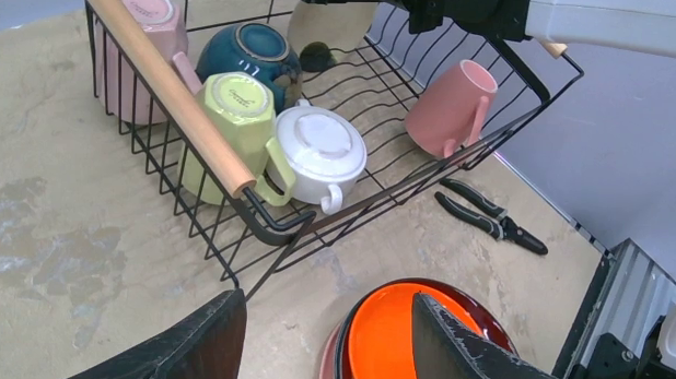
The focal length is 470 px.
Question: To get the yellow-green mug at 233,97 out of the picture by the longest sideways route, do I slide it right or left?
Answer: right

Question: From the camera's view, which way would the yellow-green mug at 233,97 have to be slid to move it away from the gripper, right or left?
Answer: left

